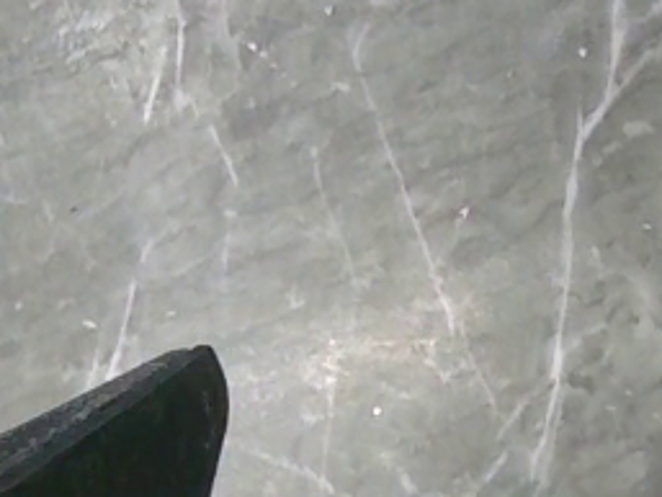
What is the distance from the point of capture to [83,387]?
0.352 metres

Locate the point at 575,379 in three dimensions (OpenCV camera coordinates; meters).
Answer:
(0.073, 0.039, 0.326)

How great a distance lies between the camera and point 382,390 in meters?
0.336

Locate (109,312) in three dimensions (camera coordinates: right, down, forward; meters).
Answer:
(-0.063, 0.019, 0.354)

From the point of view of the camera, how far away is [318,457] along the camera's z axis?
1.107 feet

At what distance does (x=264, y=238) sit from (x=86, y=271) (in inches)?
2.11

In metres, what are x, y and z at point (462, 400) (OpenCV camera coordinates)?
(0.040, 0.045, 0.332)

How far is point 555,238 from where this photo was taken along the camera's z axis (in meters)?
0.333

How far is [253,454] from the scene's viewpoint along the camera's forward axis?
0.341m

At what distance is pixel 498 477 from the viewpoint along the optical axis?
327mm

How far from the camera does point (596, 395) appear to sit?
0.325 m

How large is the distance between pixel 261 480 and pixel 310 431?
0.020 metres

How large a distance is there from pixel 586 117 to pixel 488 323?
7.0 cm

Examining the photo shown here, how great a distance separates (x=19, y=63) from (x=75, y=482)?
274 millimetres

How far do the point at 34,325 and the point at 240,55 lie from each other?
0.102 metres

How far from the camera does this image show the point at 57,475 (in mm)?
111

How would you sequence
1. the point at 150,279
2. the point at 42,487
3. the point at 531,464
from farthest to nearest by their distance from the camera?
the point at 150,279 > the point at 531,464 > the point at 42,487

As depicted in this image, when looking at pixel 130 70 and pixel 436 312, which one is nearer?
pixel 436 312

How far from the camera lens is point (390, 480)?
1.092 feet

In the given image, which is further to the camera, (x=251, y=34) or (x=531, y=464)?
(x=251, y=34)

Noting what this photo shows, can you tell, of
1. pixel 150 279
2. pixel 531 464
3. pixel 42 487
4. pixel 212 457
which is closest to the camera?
pixel 42 487

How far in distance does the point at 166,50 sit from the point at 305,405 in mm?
118
